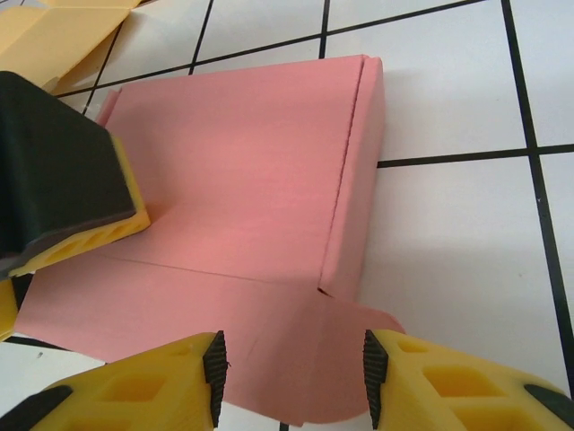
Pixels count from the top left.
(1) What's the depth of the surface at 142,239 in this frame, in millimetres? Answer in JSON.
Solution: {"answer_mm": 152}
(2) How far away from the viewer does the surface at 83,74 sit, in millimetres? Answer in JSON.
Solution: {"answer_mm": 311}
(3) how about the surface at 394,72, is it farther than 400 millimetres from the camera
Answer in JSON.
Solution: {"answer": false}
(4) I'd like the distance from the camera to the surface at 231,19. In millimetres, please. Answer in JSON.
Solution: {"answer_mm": 267}
(5) Along the viewing direction, how far away is the surface at 82,64, in millimetres? Answer in JSON.
Solution: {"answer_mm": 320}
(6) Is it the case that the surface at 96,269 is closer to the camera than the surface at 92,379? Answer in JSON.
Solution: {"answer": false}
(7) Find the distance between the surface at 231,19 and the surface at 142,239. In millimetres, please. Answer in JSON.
Solution: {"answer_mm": 198}
